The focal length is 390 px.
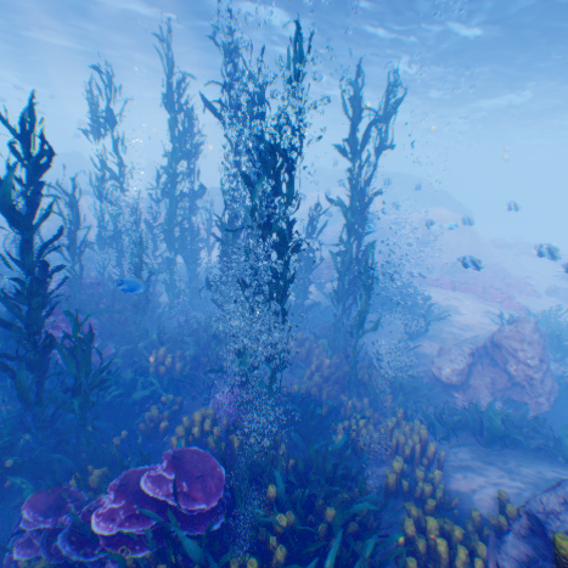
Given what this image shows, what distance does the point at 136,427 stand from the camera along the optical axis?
8186 millimetres

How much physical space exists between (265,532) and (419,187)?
16173 millimetres

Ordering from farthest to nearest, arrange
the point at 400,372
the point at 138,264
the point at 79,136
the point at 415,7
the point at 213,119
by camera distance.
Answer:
the point at 213,119 → the point at 79,136 → the point at 415,7 → the point at 400,372 → the point at 138,264

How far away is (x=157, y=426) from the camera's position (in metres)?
7.99

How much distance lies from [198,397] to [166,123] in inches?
2678

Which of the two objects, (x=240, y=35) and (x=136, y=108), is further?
(x=136, y=108)

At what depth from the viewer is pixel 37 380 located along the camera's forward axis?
6.29 m

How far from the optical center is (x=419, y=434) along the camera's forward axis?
8.07 meters

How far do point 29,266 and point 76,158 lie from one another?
108 feet

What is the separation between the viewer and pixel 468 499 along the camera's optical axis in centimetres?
685

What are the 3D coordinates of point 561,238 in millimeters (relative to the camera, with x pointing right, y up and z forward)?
(38825, 6468, 57280)

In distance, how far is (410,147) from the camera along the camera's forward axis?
251 feet

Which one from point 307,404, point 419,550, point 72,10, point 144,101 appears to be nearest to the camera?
point 419,550

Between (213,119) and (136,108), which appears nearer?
(136,108)

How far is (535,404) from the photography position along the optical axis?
446 inches

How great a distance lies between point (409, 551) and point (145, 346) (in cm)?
736

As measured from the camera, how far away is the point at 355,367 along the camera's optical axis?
9840mm

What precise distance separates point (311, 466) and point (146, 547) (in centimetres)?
293

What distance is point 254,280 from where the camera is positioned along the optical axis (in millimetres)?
6117

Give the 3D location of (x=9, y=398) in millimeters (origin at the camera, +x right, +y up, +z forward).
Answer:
(-5848, -2417, 7994)

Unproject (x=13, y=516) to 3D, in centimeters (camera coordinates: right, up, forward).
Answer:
(-452, -387, 638)

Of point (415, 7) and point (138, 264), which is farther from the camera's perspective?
point (415, 7)

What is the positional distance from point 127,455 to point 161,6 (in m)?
19.5
